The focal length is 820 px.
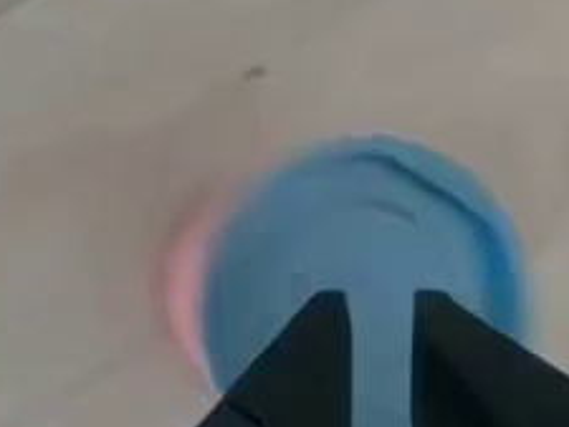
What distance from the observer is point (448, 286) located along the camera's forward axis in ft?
0.505

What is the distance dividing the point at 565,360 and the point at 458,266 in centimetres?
11.8

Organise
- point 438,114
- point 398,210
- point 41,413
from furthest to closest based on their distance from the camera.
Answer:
point 438,114 > point 41,413 > point 398,210

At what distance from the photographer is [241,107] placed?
0.232m

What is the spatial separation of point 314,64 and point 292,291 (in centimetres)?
10.8

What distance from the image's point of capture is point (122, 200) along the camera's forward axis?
0.731ft

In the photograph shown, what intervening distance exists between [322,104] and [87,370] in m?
0.099

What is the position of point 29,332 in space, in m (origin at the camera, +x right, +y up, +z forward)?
(-0.067, -0.031, 0.216)

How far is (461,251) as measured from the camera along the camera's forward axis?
0.505ft

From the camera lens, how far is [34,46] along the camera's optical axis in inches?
8.62

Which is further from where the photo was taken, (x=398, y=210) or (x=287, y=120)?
(x=287, y=120)

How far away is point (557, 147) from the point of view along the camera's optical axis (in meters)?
0.255

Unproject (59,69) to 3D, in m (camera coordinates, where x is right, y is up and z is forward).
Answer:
(-0.061, 0.039, 0.220)

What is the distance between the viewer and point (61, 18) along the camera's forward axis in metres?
0.221

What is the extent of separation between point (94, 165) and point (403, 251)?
0.104m

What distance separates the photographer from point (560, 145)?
10.06 inches

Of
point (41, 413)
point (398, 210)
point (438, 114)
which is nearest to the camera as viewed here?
point (398, 210)

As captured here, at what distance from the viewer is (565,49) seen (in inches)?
10.14

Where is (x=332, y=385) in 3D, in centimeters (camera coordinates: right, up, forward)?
(0.5, -1.6, 7.8)

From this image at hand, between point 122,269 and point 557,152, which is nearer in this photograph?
point 122,269

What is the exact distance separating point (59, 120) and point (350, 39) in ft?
0.285

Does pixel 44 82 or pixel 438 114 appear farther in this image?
pixel 438 114
